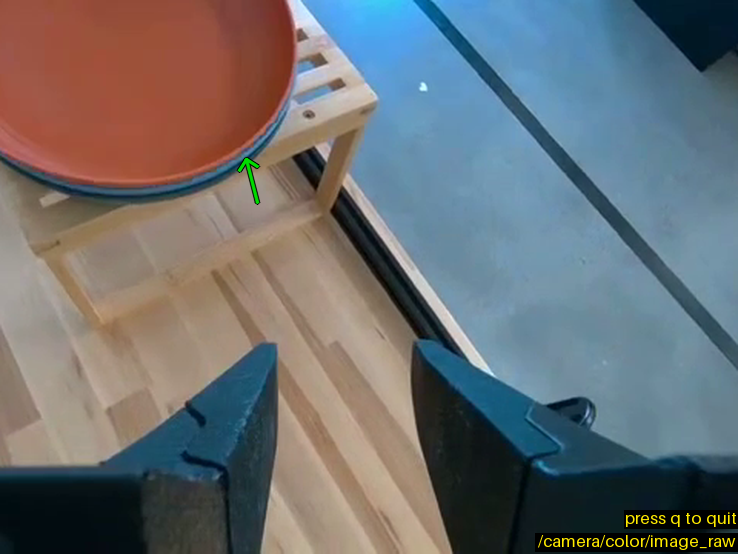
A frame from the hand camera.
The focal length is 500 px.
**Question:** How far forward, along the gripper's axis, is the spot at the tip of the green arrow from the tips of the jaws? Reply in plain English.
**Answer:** Looking down the gripper's axis, the fingertips are behind the spot at the tip of the green arrow by 19.8 centimeters.

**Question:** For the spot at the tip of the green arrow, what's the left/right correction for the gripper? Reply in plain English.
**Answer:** Lining my fingers up with the spot at the tip of the green arrow takes a sideways move of 4.2 centimeters left.

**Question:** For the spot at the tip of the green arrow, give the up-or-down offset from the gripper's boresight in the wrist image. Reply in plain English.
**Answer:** The up/down offset of the spot at the tip of the green arrow from the tool axis, in the gripper's frame, is 1.9 centimeters up.

